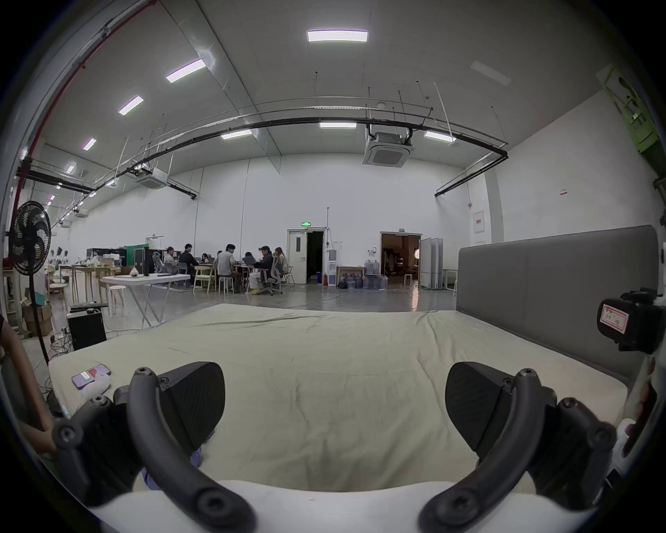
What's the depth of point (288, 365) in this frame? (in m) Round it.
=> About 0.63 m
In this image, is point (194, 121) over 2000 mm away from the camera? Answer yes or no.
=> Yes
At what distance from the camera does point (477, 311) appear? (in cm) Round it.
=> About 110 cm
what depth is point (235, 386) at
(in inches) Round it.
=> About 18 in
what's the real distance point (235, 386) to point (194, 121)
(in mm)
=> About 7047 mm
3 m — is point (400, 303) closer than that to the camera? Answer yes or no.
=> No
